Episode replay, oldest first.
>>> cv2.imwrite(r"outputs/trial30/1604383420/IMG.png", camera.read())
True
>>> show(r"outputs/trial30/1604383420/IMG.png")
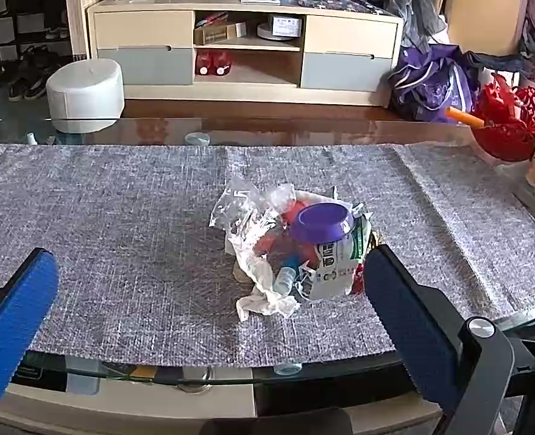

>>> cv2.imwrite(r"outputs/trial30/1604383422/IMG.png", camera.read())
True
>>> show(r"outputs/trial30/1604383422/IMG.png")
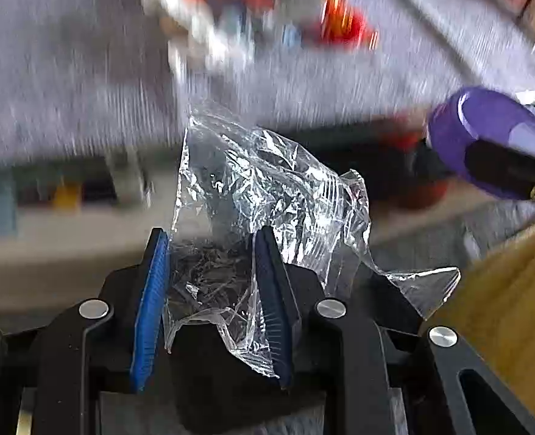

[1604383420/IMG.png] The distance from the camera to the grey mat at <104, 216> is 47 centimetres.
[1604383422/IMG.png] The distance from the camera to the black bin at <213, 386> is 31 centimetres.
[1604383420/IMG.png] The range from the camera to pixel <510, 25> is 153 centimetres.
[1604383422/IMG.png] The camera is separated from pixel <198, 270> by 13 centimetres.
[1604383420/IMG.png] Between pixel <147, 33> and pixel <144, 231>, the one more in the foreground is pixel <144, 231>.
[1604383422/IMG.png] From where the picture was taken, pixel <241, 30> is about 28 centimetres away.
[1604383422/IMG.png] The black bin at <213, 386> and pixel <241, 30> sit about 31 centimetres from each other.
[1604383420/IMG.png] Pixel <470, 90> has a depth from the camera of 164 centimetres.
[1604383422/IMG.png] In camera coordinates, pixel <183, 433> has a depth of 47 centimetres.
